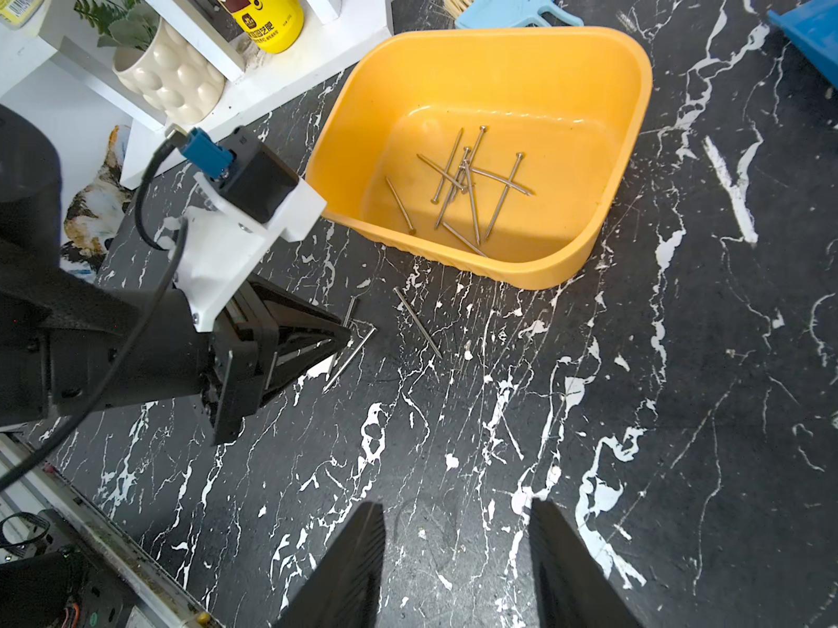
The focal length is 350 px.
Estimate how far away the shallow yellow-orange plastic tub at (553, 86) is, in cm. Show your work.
True size ≈ 17.0 cm
Edges: (436, 260), (513, 29)
Apparent size = sqrt((513 - 436)^2 + (260 - 29)^2) = 243 px
Distance = focal length * true size / apparent size = 350 * 17.0 / 243 = 24.5 cm
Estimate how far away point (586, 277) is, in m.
0.257
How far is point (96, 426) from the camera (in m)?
0.428
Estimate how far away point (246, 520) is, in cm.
31.2
